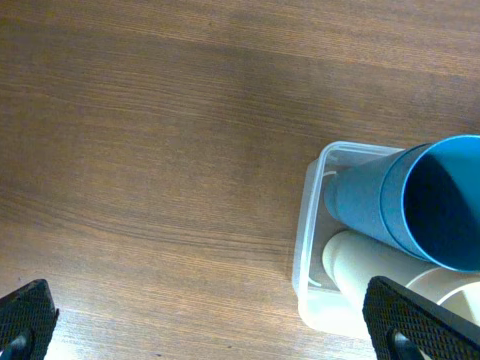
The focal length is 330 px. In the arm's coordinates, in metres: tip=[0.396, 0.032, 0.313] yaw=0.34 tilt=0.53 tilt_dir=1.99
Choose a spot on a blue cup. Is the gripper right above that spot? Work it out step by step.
Blue cup: pixel (437, 199)
Going straight down, the gripper lands at: (222, 226)
Gap right in the image ≈ 0.197 m
Gap up in the image ≈ 0.034 m
Image right, in the arm's axes = (cos(yaw), sin(yaw)) = (cos(0.34), sin(0.34)) = (0.943, 0.333)
Image up, in the arm's axes = (-sin(yaw), cos(yaw)) = (-0.333, 0.943)
Move = gap right × image right + gap up × image up = 0.197 × (0.943, 0.333) + 0.034 × (-0.333, 0.943) = (0.174, 0.098) m
Goal = tip + move = (0.396, 0.032) + (0.174, 0.098) = (0.570, 0.130) m
Distance to move = √(0.174² + 0.098²) = 0.200 m
Lined up (within 0.02 m)? 0.200 ≥ 0.02, so no
